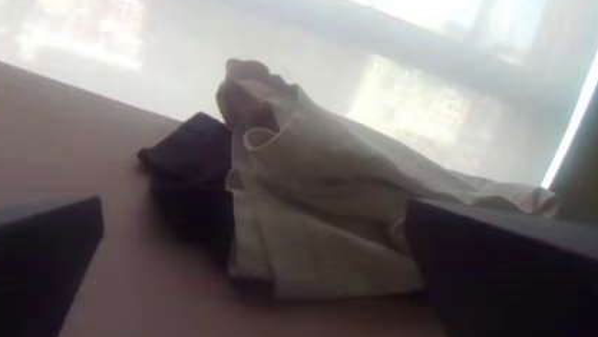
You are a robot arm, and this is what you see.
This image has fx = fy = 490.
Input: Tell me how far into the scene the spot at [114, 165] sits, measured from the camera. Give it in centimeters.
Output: 41.3 cm
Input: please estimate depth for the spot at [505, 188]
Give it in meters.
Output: 0.452 m
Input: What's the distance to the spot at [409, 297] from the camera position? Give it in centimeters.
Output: 39.4 cm
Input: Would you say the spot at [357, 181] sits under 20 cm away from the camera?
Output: no
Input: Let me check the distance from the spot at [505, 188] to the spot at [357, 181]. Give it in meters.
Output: 0.175 m
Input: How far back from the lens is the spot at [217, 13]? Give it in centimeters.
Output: 63.0 cm
